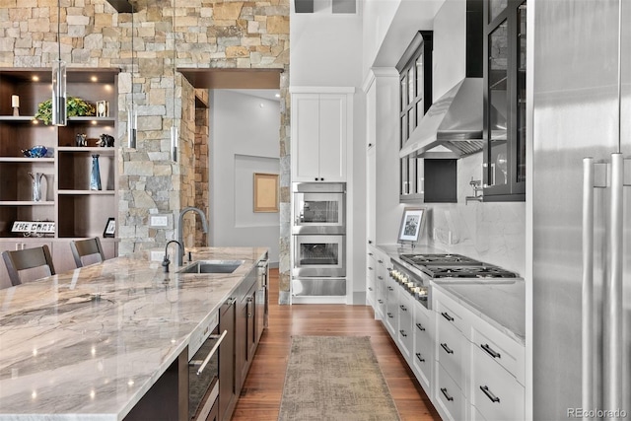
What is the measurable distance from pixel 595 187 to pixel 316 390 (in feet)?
8.67

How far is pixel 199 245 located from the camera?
7.71m

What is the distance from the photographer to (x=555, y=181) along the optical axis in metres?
1.26

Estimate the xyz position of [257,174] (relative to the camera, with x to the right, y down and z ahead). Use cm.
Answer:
(-120, -76, 978)

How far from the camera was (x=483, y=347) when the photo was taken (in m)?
1.95

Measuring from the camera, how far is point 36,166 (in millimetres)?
6426

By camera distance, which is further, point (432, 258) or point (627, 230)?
point (432, 258)

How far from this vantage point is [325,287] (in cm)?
614

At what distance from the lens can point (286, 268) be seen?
6223mm

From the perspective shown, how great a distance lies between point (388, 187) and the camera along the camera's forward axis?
17.8 feet

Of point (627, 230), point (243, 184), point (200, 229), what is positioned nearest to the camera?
point (627, 230)

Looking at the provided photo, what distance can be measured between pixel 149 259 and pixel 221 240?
522cm

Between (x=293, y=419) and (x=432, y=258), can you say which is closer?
(x=293, y=419)

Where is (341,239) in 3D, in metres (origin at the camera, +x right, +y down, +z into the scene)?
(0.34, 0.37, 6.12)

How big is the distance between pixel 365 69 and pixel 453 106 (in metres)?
3.16

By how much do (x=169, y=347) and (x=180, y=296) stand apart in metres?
0.81

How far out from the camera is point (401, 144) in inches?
204

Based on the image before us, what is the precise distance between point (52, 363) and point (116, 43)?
584cm

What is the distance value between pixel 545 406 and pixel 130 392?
112 cm

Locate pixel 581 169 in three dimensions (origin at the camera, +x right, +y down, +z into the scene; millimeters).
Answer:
(648, -101, 1145)

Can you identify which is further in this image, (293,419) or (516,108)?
(293,419)

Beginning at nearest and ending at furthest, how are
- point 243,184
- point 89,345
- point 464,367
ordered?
point 89,345 → point 464,367 → point 243,184

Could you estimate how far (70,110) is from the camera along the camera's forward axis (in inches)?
239
